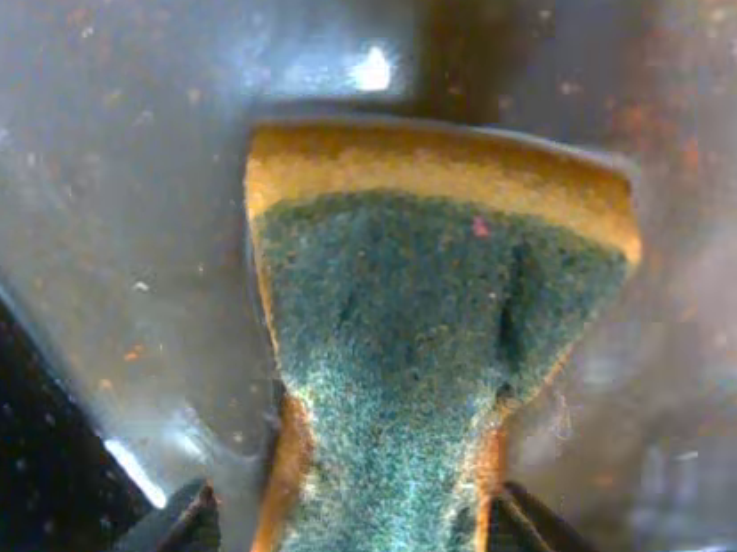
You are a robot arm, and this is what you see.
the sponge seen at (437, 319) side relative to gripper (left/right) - right
